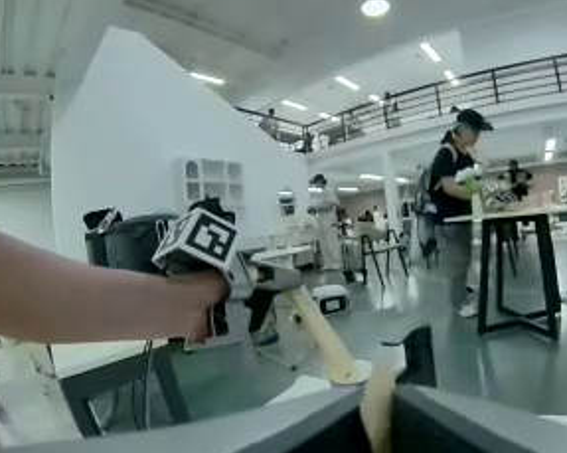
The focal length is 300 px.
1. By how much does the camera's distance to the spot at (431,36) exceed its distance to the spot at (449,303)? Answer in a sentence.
The distance from the camera to the spot at (431,36) minus the distance to the spot at (449,303) comes out to 3.32m.
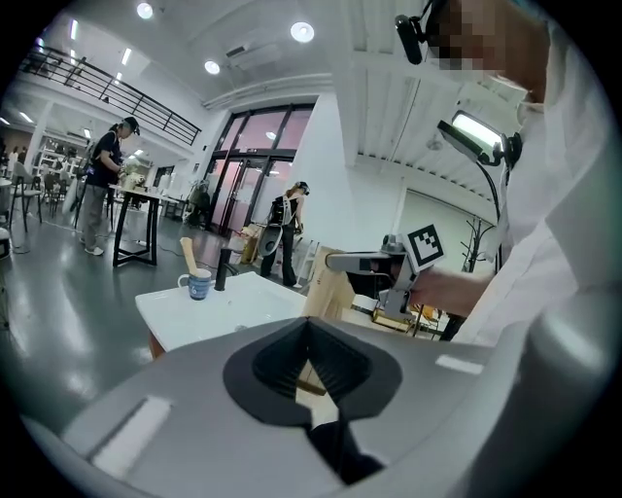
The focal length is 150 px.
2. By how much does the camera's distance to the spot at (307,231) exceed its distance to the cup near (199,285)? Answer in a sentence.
The distance from the camera to the spot at (307,231) minus the distance to the cup near (199,285) comes out to 2.48m.
